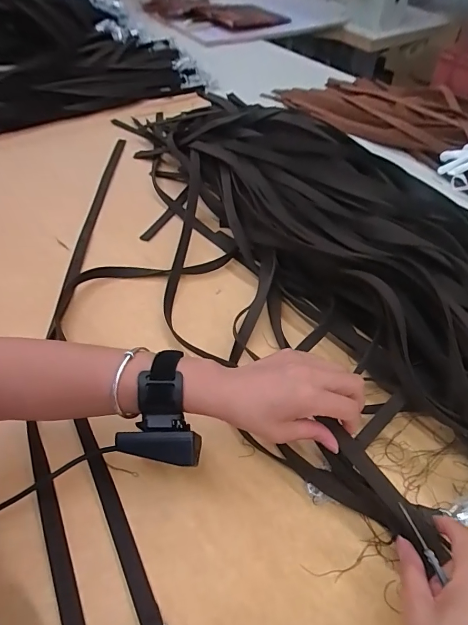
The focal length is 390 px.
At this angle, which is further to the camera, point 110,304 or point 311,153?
point 311,153

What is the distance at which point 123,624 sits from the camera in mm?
275

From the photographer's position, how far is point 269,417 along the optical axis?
12.40 inches

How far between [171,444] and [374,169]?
48.3 centimetres

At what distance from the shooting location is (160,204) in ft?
2.28

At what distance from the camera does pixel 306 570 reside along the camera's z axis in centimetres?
30.0

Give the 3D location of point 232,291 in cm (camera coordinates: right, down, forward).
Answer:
(-0.1, -2.6, 55.5)

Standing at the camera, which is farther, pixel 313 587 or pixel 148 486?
pixel 148 486

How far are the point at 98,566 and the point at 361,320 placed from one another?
382 mm

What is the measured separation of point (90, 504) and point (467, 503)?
34.8cm

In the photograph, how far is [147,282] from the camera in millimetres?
563

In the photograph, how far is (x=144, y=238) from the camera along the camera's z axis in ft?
2.09

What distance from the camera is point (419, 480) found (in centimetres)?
35.5

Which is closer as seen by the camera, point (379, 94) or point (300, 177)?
point (300, 177)

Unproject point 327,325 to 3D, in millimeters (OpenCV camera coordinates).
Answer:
(111, 17, 454)

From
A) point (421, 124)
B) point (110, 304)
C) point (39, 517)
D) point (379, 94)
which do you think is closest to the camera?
point (39, 517)

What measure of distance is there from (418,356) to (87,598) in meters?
0.37

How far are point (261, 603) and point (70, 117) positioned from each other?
3.308 ft

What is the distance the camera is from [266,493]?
1.144 ft

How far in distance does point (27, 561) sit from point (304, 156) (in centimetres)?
60.3

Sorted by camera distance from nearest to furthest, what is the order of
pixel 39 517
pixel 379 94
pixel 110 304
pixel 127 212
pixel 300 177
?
pixel 39 517
pixel 110 304
pixel 300 177
pixel 127 212
pixel 379 94

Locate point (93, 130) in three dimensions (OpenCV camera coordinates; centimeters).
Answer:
(-29.8, -38.0, 91.6)

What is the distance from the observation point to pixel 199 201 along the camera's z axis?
26.14 inches
